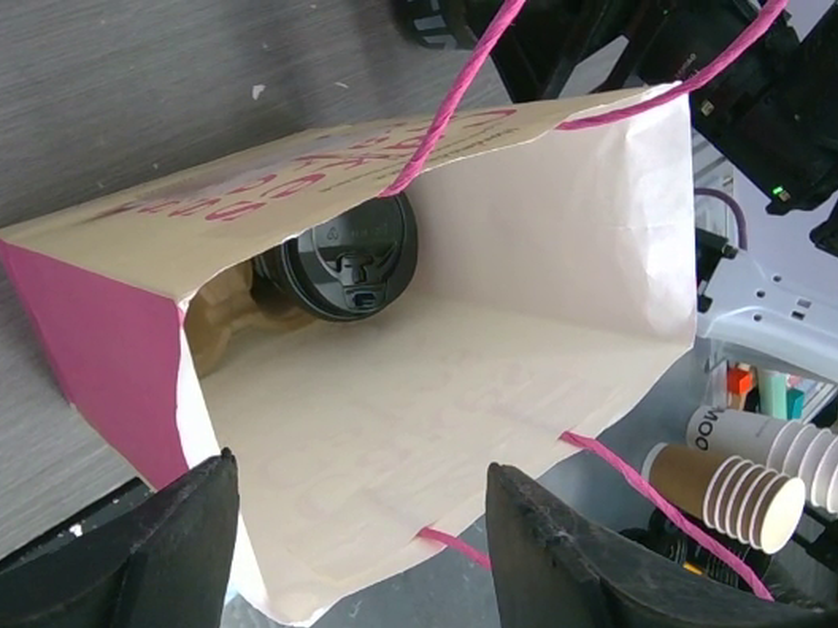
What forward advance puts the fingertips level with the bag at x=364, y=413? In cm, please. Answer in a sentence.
Looking down the gripper's axis, the fingertips are behind the bag at x=364, y=413 by 11.3 cm.
